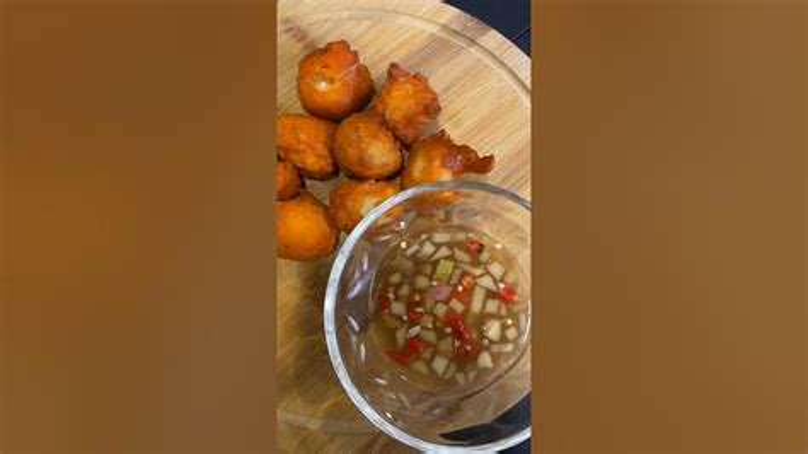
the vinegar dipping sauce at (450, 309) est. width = 82 mm
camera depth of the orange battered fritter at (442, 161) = 571 mm
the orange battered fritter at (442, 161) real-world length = 42 mm
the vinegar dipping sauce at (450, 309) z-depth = 595 mm
